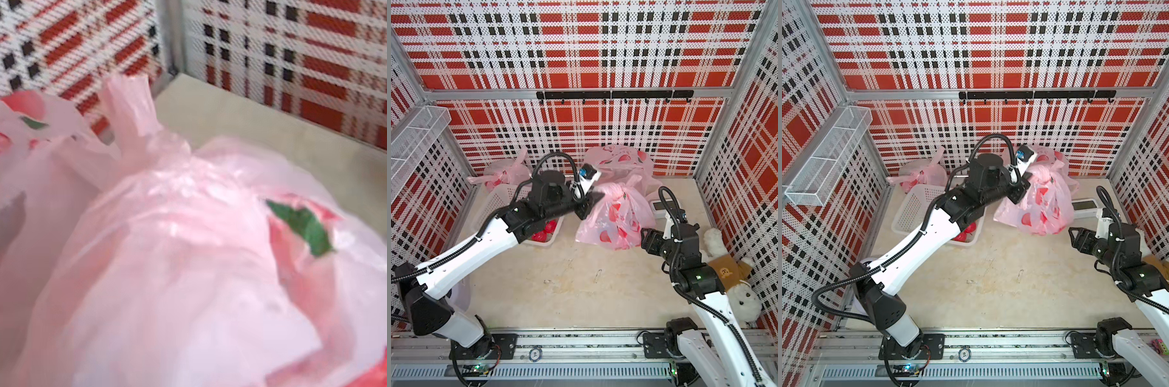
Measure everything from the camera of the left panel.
- what is distance of the surface at <136, 26> to the camera
Roughly is fine.
- 718 mm
- what is distance of the surface at <33, 68> to the camera
Roughly is fine.
- 591 mm
- what is distance of the surface at <326, 74> to the camera
Roughly is fine.
- 698 mm
- what is distance of the surface at <223, 68> to the camera
Roughly is fine.
- 792 mm
- what is distance of the surface at <299, 121> to the camera
Roughly is fine.
- 756 mm
